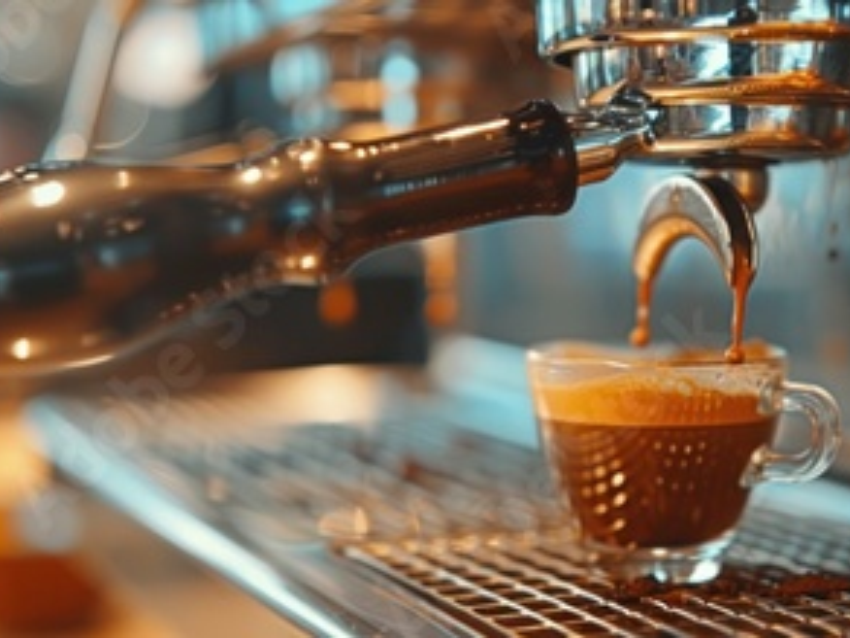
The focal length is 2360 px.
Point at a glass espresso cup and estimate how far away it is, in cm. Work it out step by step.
Position in the image: (670, 447)
Edge pixels: (545, 453), (836, 441)
Apparent span = √((836 - 545)² + (453 - 441)²) = 291 px
True span ≈ 7.7 cm
Distance from the camera = focal length × true span / apparent span = 2360 × 7.7 / 291 = 62.4 cm
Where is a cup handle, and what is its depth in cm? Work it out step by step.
Position in the image: (816, 447)
Edge pixels: (775, 482), (822, 388)
Apparent span = √((822 - 775)² + (482 - 388)²) = 105 px
True span ≈ 2.7 cm
Distance from the camera = focal length × true span / apparent span = 2360 × 2.7 / 105 = 60.7 cm
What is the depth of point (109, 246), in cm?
49.2
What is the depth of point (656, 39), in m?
0.56
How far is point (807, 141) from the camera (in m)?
0.58
